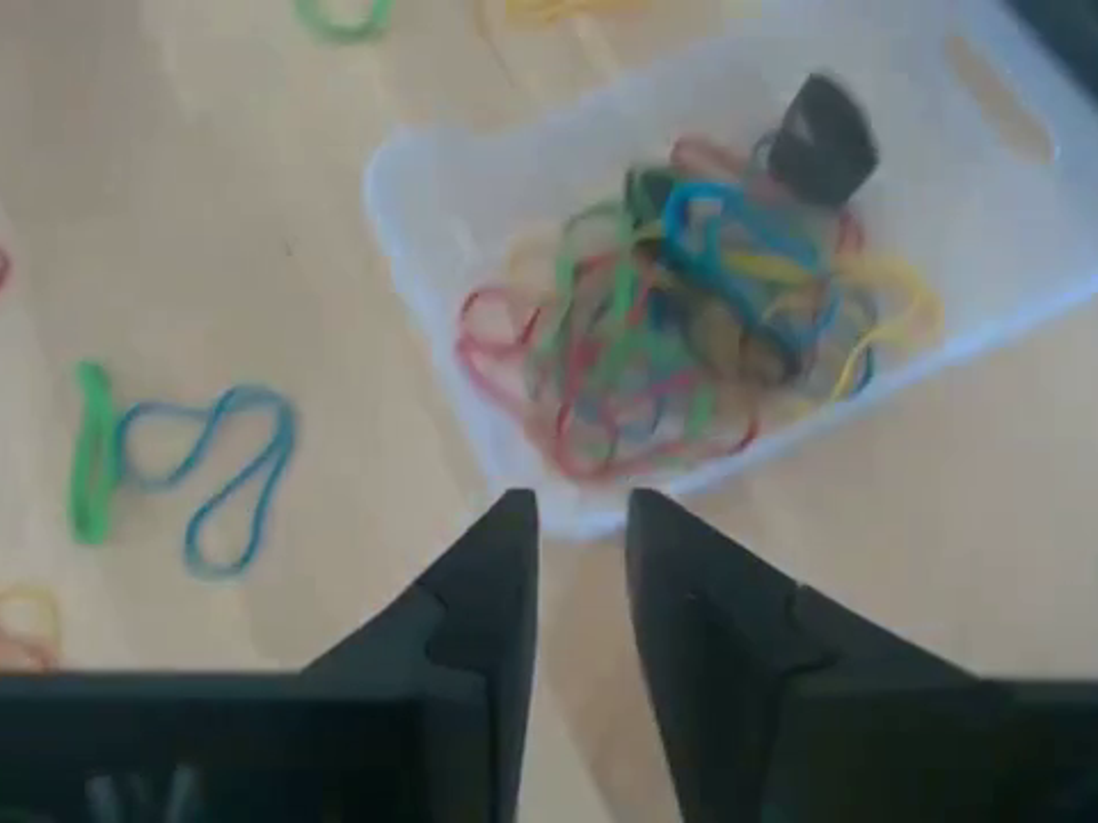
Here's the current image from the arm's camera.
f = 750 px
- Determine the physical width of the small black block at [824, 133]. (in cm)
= 4.0
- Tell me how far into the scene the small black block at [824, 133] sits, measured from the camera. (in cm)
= 27.4
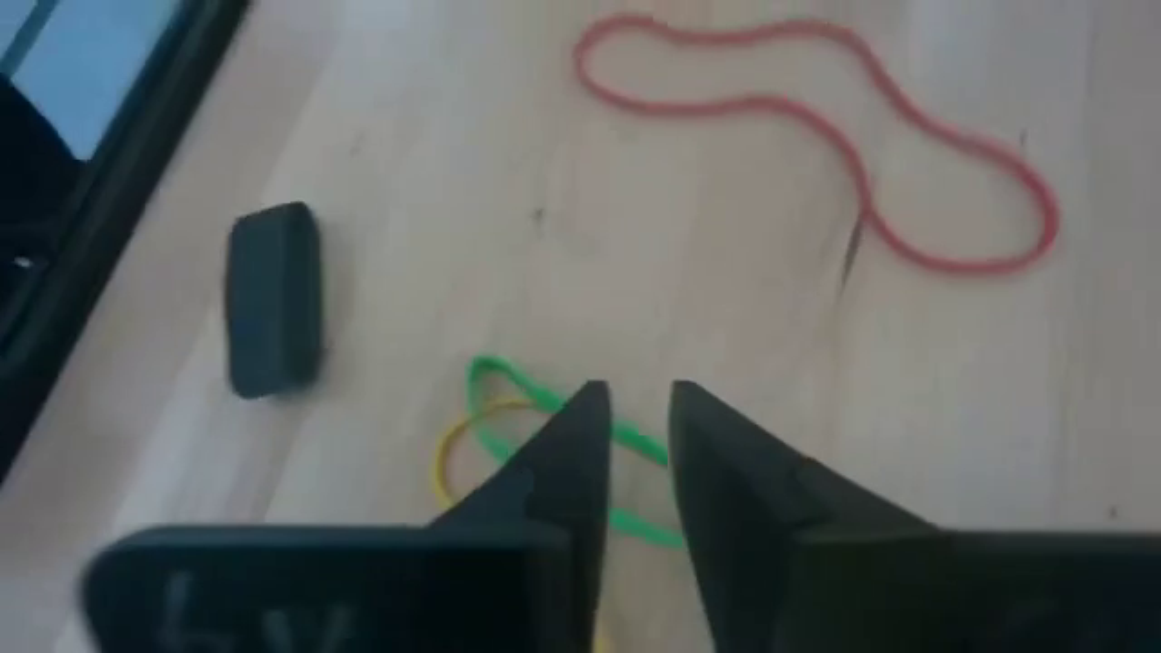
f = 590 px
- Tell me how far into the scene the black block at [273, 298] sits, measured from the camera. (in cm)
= 16.2
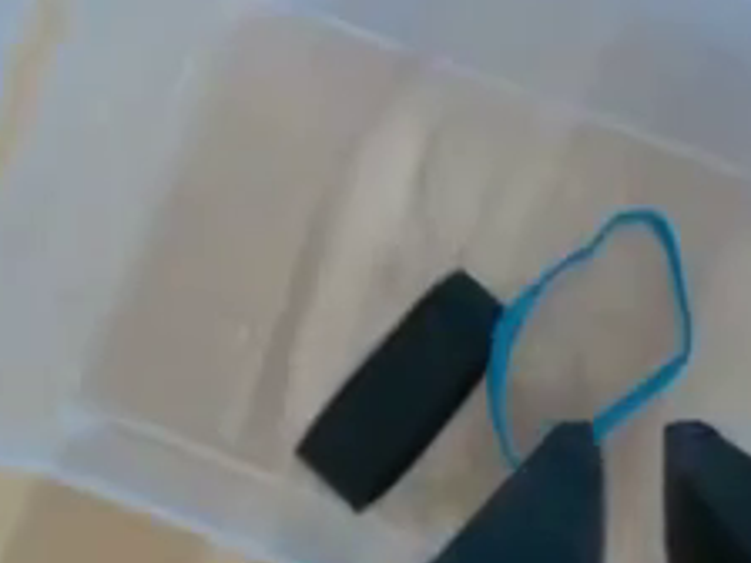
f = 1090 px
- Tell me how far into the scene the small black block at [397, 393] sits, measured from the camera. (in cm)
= 25.6
